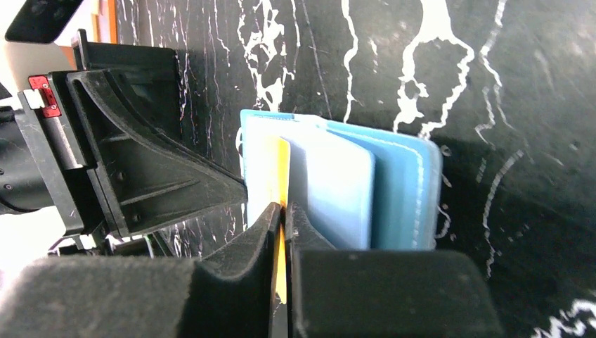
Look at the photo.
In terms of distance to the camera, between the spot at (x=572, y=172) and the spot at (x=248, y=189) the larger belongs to the spot at (x=248, y=189).
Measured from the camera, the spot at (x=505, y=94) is 0.09 m away.
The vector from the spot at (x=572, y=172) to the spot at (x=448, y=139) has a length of 0.03 m.
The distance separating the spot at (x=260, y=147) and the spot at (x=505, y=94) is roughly 0.12 m.
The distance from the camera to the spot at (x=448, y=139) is 0.10 m.
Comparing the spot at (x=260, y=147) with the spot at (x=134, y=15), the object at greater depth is the spot at (x=134, y=15).
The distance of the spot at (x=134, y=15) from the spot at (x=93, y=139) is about 0.33 m.
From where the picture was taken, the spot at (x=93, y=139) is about 0.17 m away.
